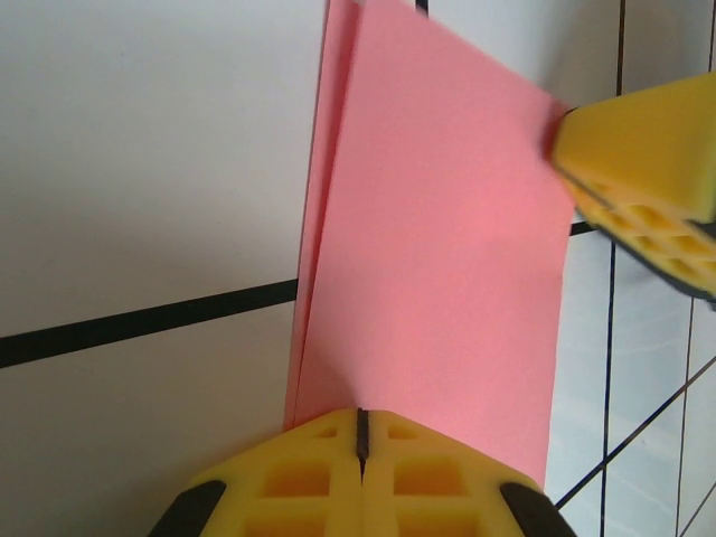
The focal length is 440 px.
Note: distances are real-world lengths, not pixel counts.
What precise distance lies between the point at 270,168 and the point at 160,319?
0.102ft

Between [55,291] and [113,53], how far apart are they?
0.111 ft

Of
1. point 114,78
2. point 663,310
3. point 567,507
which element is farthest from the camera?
point 663,310

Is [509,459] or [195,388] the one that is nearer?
[195,388]

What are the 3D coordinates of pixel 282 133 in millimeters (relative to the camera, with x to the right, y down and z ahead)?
(-13, -24, 78)

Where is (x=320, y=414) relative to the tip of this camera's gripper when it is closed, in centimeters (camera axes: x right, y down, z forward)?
(-0.9, -0.5, -0.4)

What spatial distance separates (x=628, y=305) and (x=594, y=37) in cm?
10.3

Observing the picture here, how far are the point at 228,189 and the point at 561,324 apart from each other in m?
0.120

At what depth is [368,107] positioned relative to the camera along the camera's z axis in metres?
0.089

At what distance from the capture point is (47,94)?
5.7cm

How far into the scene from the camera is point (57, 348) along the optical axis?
6.1 centimetres

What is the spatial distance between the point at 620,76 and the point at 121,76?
0.162m

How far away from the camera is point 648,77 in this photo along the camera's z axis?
169 millimetres

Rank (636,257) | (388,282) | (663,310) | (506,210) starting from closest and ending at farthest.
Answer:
(388,282) → (506,210) → (636,257) → (663,310)

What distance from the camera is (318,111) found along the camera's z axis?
3.22 inches

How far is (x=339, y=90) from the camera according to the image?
0.276 ft

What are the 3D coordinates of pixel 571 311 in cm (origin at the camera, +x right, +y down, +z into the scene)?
(7.3, 1.4, 15.0)

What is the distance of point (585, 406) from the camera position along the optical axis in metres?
0.165

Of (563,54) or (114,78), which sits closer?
(114,78)

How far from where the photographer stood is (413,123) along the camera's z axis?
0.096 meters

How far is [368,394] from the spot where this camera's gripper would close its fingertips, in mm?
8

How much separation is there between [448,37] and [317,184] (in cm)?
4.9

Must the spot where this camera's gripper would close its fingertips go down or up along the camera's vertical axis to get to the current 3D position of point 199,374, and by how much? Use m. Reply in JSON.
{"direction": "up", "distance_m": 0.017}

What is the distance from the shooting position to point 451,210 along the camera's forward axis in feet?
0.350

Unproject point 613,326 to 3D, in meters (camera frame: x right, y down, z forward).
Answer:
(0.102, 0.022, 0.173)

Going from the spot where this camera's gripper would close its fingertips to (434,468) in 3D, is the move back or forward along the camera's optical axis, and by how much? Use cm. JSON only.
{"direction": "back", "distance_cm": 2.3}

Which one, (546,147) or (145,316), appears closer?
(145,316)
